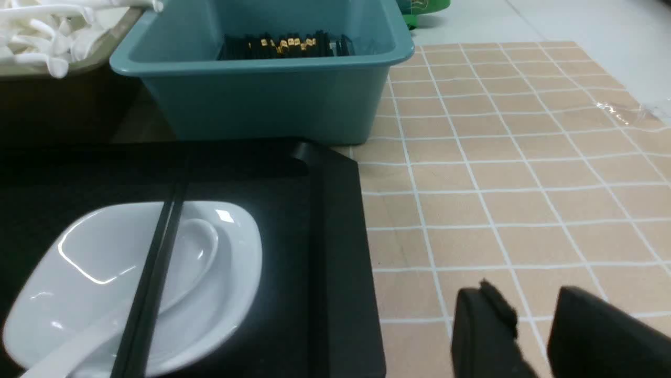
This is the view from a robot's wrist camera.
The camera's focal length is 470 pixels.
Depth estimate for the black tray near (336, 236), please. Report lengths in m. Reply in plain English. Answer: From the viewpoint of this photo, the black tray near (336, 236) is 0.292 metres away.
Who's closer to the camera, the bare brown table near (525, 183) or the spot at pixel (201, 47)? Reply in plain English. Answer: Checking the bare brown table near (525, 183) against the spot at pixel (201, 47), the one with less depth is the bare brown table near (525, 183).
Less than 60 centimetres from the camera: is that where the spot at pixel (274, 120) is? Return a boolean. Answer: true
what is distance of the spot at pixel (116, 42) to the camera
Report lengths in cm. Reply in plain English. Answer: The spot at pixel (116, 42) appears at a camera distance of 39.2 centimetres.
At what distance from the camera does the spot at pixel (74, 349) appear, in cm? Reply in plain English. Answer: The spot at pixel (74, 349) is at a depth of 23.9 centimetres.
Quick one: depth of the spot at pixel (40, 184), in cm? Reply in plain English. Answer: Looking through the camera, the spot at pixel (40, 184) is about 38.7 centimetres away.
